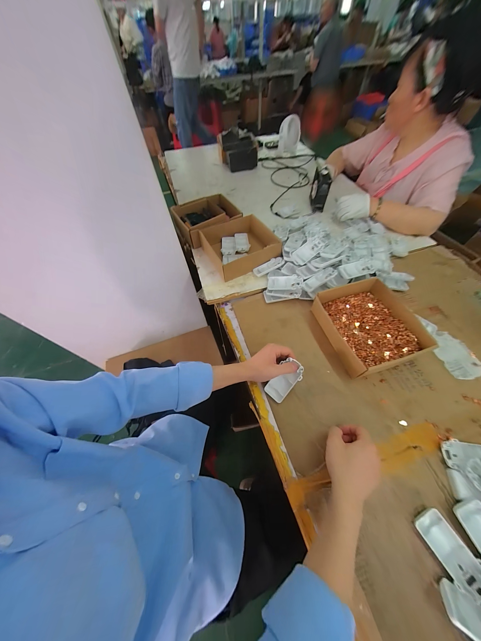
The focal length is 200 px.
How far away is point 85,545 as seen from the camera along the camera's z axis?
22.1 centimetres

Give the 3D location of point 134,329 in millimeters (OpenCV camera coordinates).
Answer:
(-435, 38, 833)

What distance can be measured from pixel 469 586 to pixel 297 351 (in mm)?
408

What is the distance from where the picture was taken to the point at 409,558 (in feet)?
1.012

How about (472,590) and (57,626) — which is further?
(472,590)

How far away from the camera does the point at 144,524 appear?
35.2cm

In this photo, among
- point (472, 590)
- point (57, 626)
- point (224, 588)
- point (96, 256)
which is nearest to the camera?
point (57, 626)

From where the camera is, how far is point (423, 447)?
37.7cm

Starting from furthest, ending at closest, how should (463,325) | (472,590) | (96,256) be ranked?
(96,256)
(463,325)
(472,590)

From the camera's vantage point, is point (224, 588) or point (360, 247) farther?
point (360, 247)

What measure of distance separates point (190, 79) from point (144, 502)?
2.016 m

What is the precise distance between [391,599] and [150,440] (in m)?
0.496

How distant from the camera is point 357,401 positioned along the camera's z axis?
43.2cm

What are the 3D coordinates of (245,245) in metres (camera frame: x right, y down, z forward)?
(0.018, -0.253, 0.683)

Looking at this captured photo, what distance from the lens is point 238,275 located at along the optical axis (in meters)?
0.614

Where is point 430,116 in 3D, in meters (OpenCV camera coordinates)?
(0.606, -0.653, 0.646)

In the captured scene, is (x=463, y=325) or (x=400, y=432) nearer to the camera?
(x=400, y=432)

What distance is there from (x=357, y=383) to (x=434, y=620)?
1.058ft

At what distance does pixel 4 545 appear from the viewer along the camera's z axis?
0.565ft

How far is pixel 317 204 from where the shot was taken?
0.777 meters

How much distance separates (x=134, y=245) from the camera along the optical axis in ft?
2.066

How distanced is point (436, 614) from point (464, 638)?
0.029 meters

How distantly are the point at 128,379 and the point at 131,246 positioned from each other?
0.457m
